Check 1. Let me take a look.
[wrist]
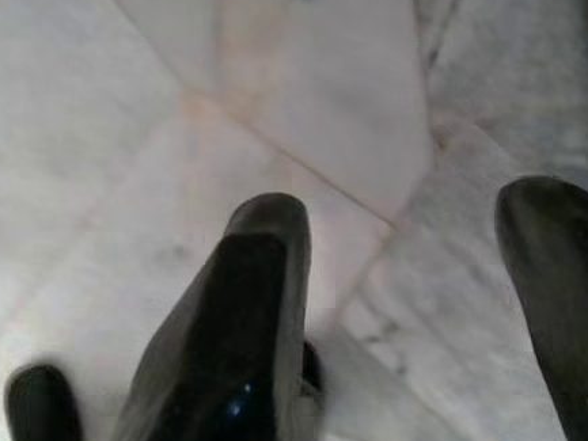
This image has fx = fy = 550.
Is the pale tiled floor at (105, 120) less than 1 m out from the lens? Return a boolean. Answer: true
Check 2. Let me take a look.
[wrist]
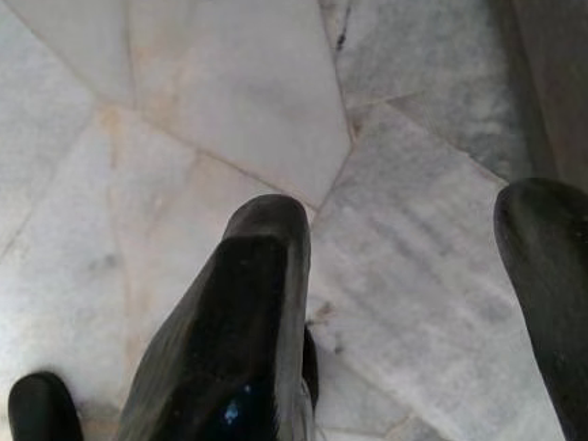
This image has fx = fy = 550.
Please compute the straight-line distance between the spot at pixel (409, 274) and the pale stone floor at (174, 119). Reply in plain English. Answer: Roughly 0.353 m.
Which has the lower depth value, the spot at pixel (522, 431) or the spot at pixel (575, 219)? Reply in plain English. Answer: The spot at pixel (575, 219) is closer to the camera.
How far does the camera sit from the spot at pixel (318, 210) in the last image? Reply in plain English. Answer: 0.684 m, roughly.
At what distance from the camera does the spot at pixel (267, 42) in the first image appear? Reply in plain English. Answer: I'd say 0.715 m.
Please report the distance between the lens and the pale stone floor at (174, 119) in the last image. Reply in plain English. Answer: The depth is 0.712 m.
